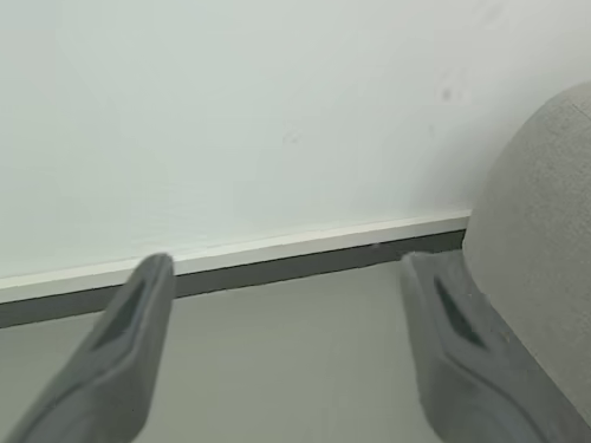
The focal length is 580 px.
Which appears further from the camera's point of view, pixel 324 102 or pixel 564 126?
pixel 324 102

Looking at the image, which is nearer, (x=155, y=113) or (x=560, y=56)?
(x=155, y=113)

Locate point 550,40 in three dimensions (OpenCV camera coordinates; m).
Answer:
(0.307, -0.217, 0.695)

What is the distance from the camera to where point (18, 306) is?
0.641 meters

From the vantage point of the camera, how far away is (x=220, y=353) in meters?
0.663

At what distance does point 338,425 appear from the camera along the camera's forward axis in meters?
0.610

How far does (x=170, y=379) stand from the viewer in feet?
2.058

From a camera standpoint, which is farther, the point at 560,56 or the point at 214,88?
the point at 560,56

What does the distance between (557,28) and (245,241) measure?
0.452m

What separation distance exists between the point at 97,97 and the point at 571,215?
44.9 cm

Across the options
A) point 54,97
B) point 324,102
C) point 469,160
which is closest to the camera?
point 54,97

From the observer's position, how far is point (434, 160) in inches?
29.31

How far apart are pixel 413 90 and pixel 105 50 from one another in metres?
0.341

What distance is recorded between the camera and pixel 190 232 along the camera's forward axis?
67.0 cm

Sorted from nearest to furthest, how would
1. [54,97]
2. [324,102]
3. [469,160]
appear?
[54,97] < [324,102] < [469,160]

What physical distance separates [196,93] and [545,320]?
407mm

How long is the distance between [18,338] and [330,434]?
1.212 ft

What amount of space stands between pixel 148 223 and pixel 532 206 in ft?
1.329

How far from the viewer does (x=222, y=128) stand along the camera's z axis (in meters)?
0.605

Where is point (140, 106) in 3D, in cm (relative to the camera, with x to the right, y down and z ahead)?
(-15.0, -11.2, 55.8)

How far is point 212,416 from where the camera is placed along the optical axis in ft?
1.958

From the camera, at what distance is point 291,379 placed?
2.129 feet

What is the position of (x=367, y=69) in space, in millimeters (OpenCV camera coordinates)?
(78, -165, 627)
